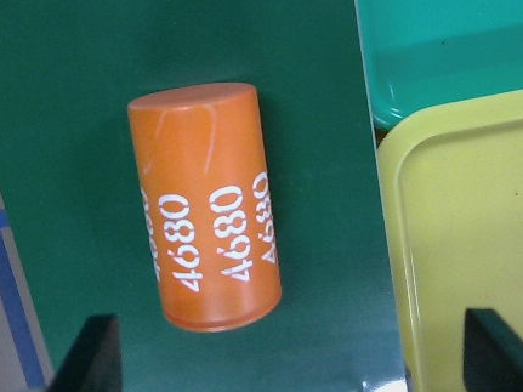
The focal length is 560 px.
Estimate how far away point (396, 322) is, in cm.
24.4
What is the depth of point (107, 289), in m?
0.232
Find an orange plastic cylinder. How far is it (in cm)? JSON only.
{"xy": [197, 134], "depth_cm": 17.8}
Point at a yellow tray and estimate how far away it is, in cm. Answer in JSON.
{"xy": [506, 187], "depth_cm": 30.8}
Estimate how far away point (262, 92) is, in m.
0.219
